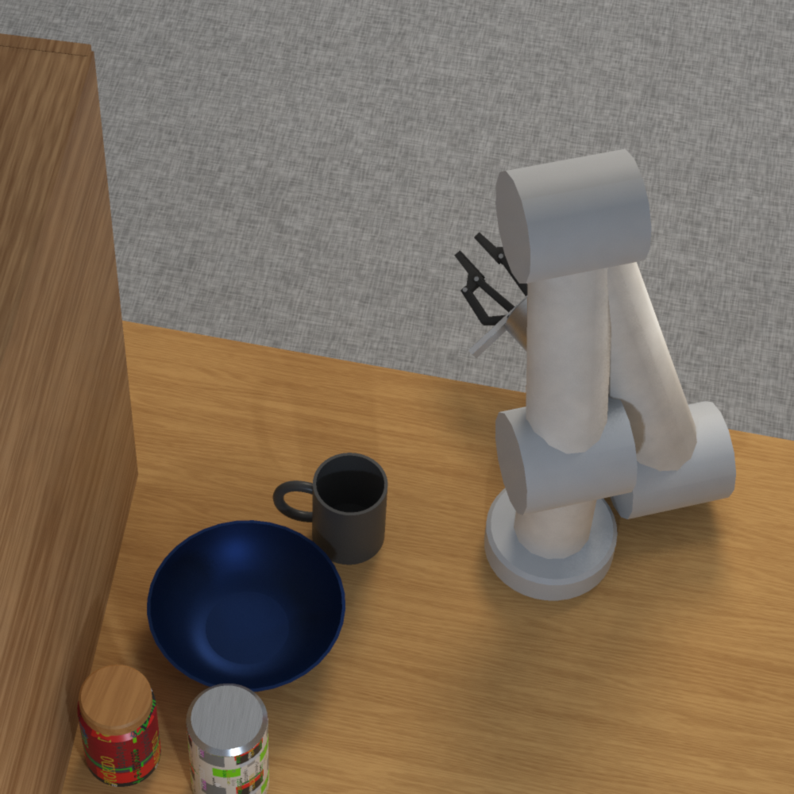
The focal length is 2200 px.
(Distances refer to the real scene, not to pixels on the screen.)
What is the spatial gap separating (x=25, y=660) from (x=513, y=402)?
65.1 cm

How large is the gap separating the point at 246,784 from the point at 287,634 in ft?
0.602

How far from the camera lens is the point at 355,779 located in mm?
1885

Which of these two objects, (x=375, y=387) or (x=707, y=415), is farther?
(x=375, y=387)

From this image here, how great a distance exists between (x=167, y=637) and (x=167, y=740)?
3.55 inches

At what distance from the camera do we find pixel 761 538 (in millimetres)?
2043

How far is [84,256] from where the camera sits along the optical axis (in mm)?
1669

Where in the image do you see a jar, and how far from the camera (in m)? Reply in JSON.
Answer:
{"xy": [119, 726], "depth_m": 1.786}

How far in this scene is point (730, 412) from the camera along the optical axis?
3.087 meters

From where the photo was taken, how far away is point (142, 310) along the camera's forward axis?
3.153 m

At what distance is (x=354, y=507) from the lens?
6.698ft

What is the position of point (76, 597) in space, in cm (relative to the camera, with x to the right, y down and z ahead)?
(-26.5, 16.6, 182.0)

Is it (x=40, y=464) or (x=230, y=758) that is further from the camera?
(x=230, y=758)

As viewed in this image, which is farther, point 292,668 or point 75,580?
point 292,668

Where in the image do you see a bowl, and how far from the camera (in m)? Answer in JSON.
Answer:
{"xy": [246, 605], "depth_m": 1.976}

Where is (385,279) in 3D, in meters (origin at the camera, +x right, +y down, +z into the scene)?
(-0.017, -0.172, 3.203)

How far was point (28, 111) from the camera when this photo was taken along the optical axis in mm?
1569

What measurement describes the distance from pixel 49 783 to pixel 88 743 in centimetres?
4.5

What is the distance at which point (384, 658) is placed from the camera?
1.955 m
